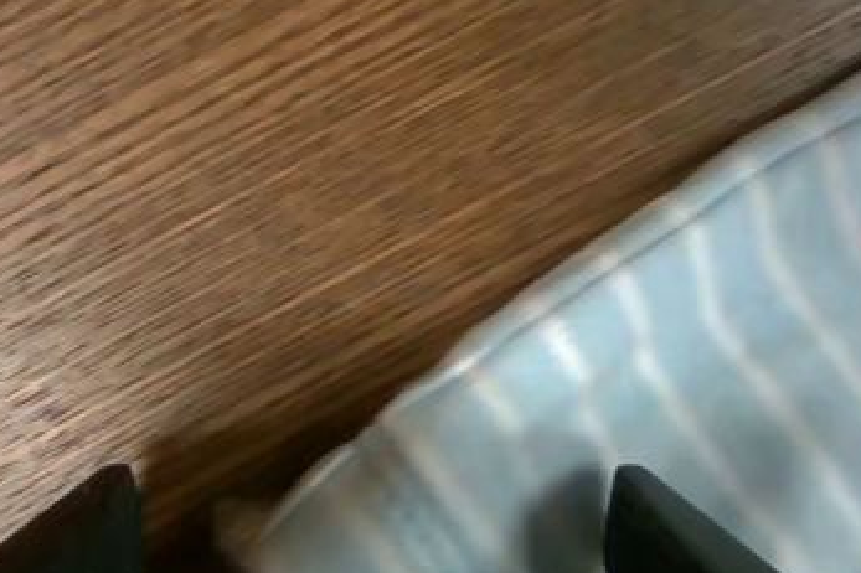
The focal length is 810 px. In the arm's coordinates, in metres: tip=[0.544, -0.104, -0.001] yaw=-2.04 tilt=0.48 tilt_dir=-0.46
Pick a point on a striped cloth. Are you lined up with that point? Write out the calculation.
Striped cloth: at (857, 338)
Spot straight below the gripper: (374, 490)
Offset right in the image ~ 0.062 m
Offset up in the image ~ 0.019 m
Image right, in the arm's axes = (cos(yaw), sin(yaw)) = (cos(-2.04), sin(-2.04)) = (-0.452, -0.892)
Image up, in the arm's axes = (-sin(yaw), cos(yaw)) = (0.892, -0.452)
Move = offset right * image right + offset up * image up = 0.062 * (-0.452, -0.892) + 0.019 * (0.892, -0.452) = (-0.011, -0.064) m
Target = tip + move = (0.544, -0.104) + (-0.011, -0.064) = (0.533, -0.168) m
Length of the move = sqrt((-0.011)**2 + (-0.064)**2) = 0.065 m
Lined up (within 0.02 m)? 0.065 >= 0.02, so no
